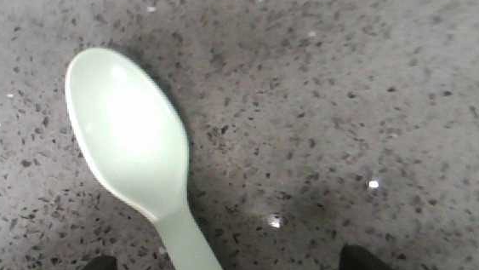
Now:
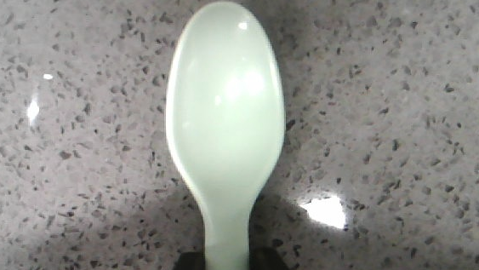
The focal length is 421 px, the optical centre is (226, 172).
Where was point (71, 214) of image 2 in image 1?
[33, 216]
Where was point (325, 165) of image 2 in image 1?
[255, 163]
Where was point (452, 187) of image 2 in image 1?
[361, 177]
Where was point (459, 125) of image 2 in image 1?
[362, 125]
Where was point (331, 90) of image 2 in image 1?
[257, 99]
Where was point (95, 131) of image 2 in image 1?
[53, 141]
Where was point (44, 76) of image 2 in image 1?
[6, 94]
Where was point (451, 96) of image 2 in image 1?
[353, 101]
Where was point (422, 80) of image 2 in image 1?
[330, 89]
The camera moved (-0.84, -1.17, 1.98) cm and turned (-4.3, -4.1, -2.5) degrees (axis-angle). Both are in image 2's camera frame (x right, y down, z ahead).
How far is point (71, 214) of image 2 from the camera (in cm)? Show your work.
Same point in image 1: (33, 216)
Lens distortion: small
Without the rotation = (33, 216) rotated by (4.3, 4.1, 2.5) degrees = (68, 176)
Parallax in y = 176 - 214 = -38 px
Pixels from centre = 176 - 172 = 4 px
Depth = (focal length · move down - pixels from centre · move ahead) / parallax = (421 · (-1.17) - 4 · 1.98) / (-38) = (-492.57 - 7.92) / (-38) = -500.49 / (-38) = 13.2 cm
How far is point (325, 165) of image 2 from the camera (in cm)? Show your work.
Same point in image 1: (255, 163)
Lens distortion: small
Without the rotation = (255, 163) rotated by (4.3, 4.1, 2.5) degrees = (287, 133)
Parallax in x = 287 - 325 = -38 px
Pixels from centre = 287 - 226 = 61 px
Depth = (focal length · move right - pixels from centre · move ahead) / parallax = (421 · (-0.84) - 61 · 1.98) / (-38) = (-353.64 - 120.78) / (-38) = -474.42 / (-38) = 12.5 cm
